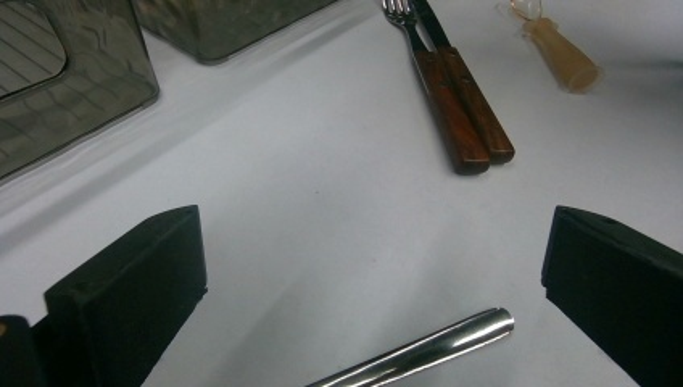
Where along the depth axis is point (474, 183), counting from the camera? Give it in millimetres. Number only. 169
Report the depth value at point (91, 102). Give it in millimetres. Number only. 151
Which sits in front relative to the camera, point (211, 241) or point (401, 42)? point (211, 241)
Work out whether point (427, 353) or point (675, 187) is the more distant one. point (675, 187)
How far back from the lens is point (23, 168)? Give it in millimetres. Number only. 141
